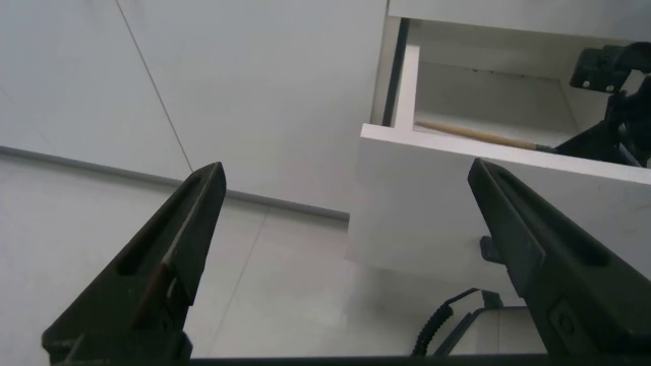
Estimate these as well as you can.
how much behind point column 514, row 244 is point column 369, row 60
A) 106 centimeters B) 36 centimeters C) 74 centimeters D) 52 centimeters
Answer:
B) 36 centimeters
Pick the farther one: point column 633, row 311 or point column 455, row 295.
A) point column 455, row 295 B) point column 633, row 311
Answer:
A) point column 455, row 295
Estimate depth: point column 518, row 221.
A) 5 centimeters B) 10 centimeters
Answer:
B) 10 centimeters
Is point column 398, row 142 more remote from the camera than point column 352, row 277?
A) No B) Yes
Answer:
A) No
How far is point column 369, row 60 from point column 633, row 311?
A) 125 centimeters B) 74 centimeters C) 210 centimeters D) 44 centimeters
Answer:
D) 44 centimeters
